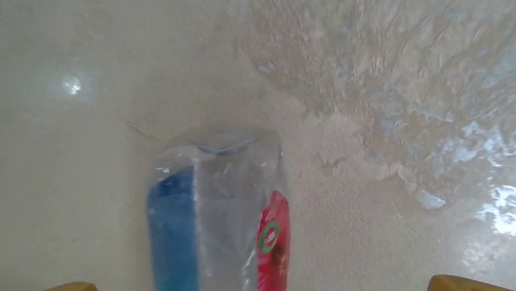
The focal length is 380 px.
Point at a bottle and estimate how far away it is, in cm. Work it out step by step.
Pixel: (217, 202)
Opposite edges: (152, 261), (287, 261)
Span in the image = 287 - 152 = 135 px
Actual span ≈ 5.7 cm
Distance = focal length × actual span / span in the image = 380 × 5.7 / 135 = 16.0 cm
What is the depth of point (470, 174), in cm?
16.1
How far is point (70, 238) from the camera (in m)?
0.23
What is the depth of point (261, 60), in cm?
16.9
